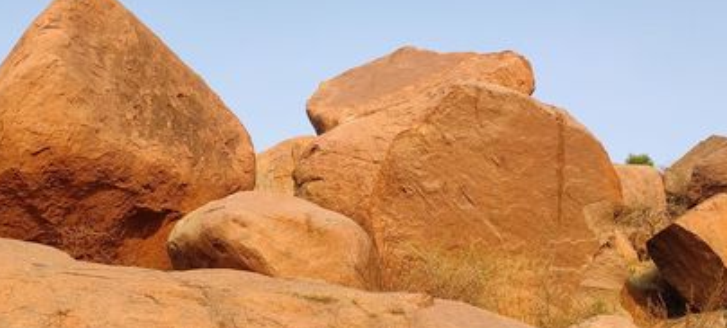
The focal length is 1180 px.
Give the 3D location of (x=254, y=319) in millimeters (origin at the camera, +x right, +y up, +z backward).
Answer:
(-561, -802, -6077)

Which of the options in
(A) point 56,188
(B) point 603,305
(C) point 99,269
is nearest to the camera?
(C) point 99,269

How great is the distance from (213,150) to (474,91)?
8.59ft

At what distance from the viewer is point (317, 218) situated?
846 cm

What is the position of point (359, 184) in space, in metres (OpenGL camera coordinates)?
(-0.04, -0.19, -10.87)

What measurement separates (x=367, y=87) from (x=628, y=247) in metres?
4.98

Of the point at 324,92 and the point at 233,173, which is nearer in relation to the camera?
the point at 233,173

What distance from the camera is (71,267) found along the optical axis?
617cm

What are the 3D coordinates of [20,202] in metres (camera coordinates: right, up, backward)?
(-2.59, -0.29, -8.83)

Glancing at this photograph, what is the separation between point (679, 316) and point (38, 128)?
19.2ft

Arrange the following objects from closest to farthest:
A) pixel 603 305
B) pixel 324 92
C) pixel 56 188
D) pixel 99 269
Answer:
1. pixel 99 269
2. pixel 56 188
3. pixel 603 305
4. pixel 324 92

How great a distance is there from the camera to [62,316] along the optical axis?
566 cm

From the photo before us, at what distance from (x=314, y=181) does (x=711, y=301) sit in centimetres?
367

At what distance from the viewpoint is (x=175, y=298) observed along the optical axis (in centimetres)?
603

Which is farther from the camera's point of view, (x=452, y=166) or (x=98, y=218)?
(x=452, y=166)

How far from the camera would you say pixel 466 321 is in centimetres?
660

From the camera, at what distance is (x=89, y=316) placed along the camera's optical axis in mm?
5702

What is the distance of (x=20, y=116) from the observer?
8646 mm

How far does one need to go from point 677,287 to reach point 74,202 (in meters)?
5.31

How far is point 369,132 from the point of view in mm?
11327

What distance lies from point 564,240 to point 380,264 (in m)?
1.95

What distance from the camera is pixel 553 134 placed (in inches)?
432
